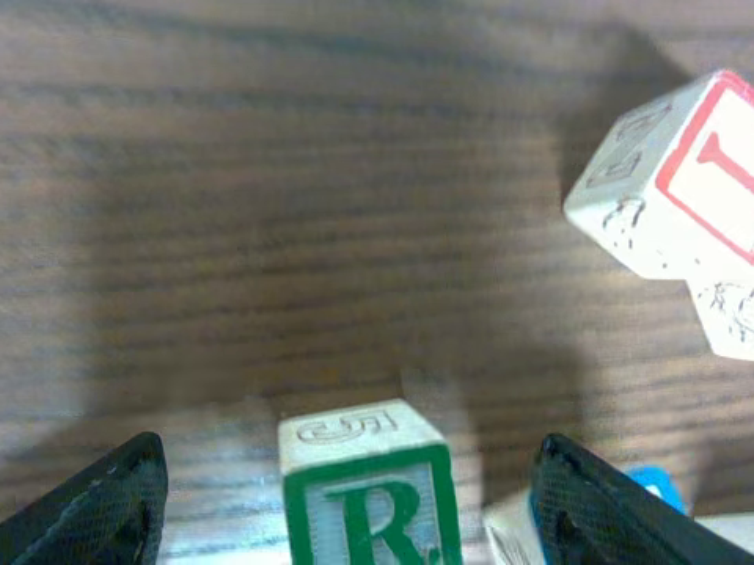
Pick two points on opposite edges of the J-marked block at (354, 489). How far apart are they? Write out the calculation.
Real size ≈ 2.9 cm
Edges: (284, 497), (451, 479)
Size in pixels = √((451 - 284)² + (497 - 479)²) = 168 px
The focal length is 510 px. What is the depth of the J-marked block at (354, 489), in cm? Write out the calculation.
Depth = focal length · real size / size in pixels = 510 · 2.9 / 168 = 8.8 cm
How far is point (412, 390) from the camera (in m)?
0.12
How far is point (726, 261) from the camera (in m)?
0.10
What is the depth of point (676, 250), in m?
0.11
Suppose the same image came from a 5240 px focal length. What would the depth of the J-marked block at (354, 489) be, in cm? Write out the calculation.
Depth = focal length · real size / size in pixels = 5240 · 2.9 / 168 = 90.5 cm
